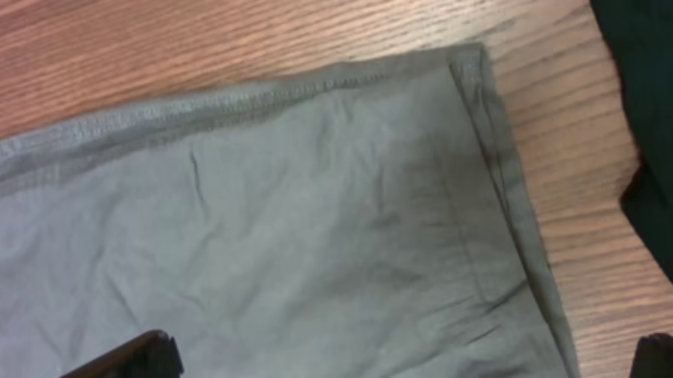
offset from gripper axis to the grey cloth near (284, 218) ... Left 8.1 cm, down 8.5 cm.
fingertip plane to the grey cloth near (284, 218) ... 20.9 cm.
